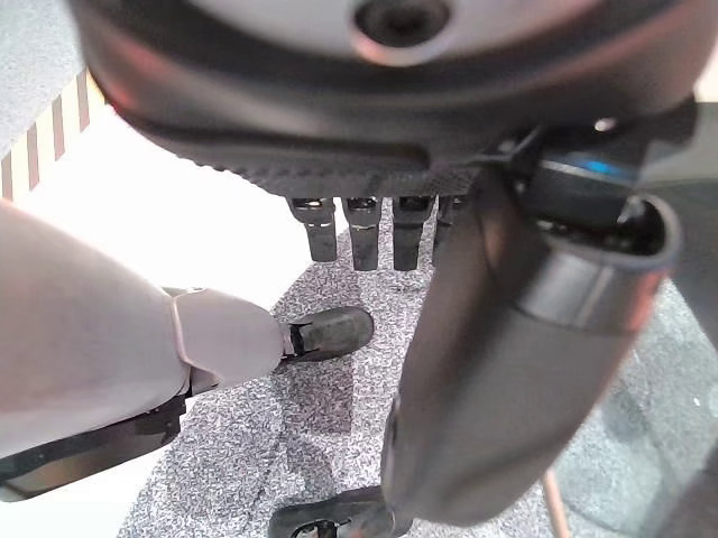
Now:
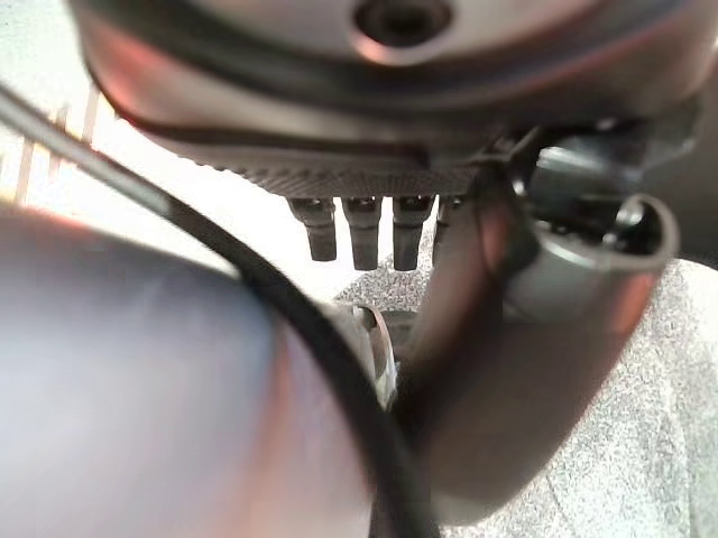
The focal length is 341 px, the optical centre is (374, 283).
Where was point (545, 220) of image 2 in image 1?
on the gripper
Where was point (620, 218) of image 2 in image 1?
on the gripper
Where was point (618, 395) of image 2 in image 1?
hidden
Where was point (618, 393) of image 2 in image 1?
hidden
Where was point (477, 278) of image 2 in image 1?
on the gripper
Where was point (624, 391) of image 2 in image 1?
hidden
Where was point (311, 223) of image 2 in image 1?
on the gripper
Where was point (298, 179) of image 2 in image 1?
on the gripper
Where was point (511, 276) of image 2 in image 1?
on the gripper
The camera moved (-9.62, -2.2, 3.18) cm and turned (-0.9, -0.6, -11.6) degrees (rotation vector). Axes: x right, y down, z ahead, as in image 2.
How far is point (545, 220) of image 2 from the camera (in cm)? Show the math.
In image 1: it moves with the camera, so can't triangulate
Depth ≈ 6.1 cm
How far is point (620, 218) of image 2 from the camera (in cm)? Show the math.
In image 1: it moves with the camera, so can't triangulate
Depth ≈ 6.1 cm
